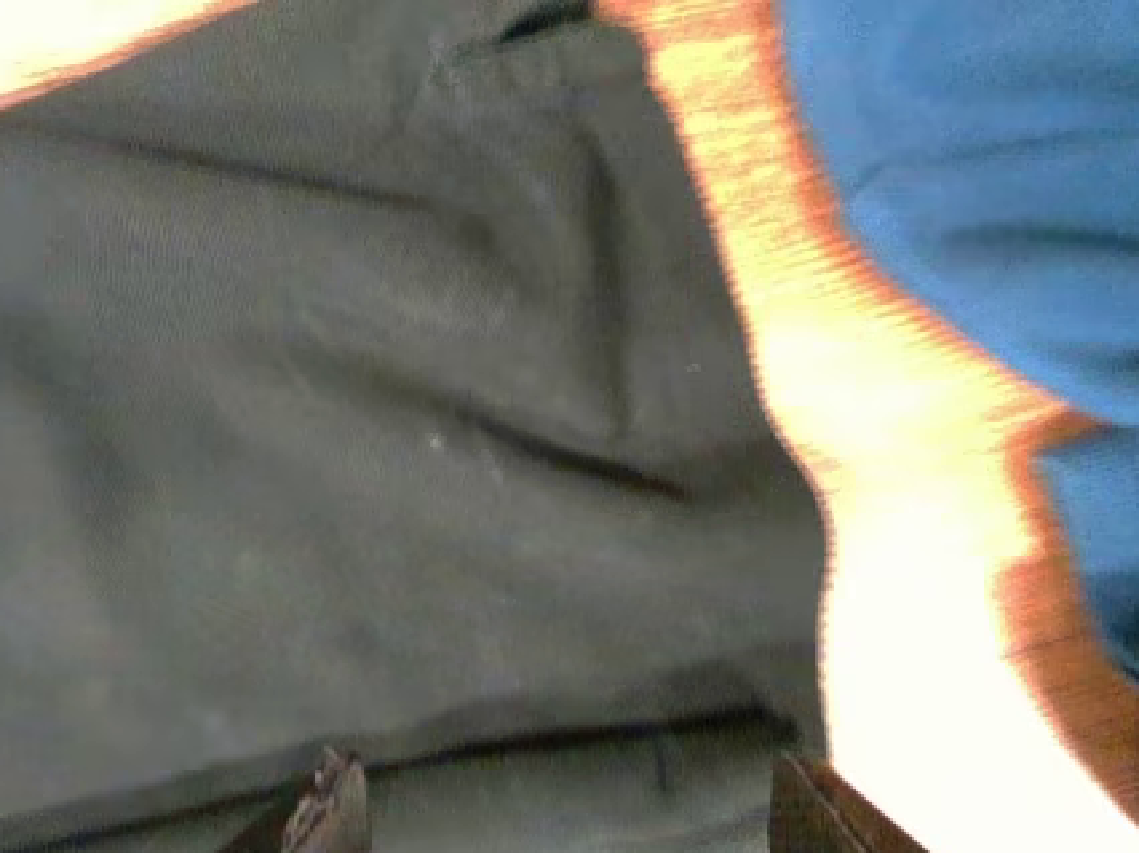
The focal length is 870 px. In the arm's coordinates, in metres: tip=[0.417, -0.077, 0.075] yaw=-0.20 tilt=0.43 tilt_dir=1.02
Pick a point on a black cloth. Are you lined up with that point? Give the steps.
Black cloth: at (263, 455)
Going straight down, the gripper lands at: (527, 638)
Error right in the picture ~ -0.052 m
Error up in the picture ~ 0.037 m
Picture right, in the arm's axes = (cos(yaw), sin(yaw)) = (cos(-0.20), sin(-0.20)) = (0.980, -0.199)
Picture up, in the arm's axes = (-sin(yaw), cos(yaw)) = (0.199, 0.980)
Move = error right * picture right + error up * picture up = -0.052 * (0.980, -0.199) + 0.037 * (0.199, 0.980) = (-0.044, 0.047) m
Target = tip + move = (0.417, -0.077) + (-0.044, 0.047) = (0.373, -0.030) m
Distance to move = sqrt((-0.044)**2 + 0.047**2) = 0.064 m
Lined up (within 0.02 m)? 0.064 >= 0.02, so no
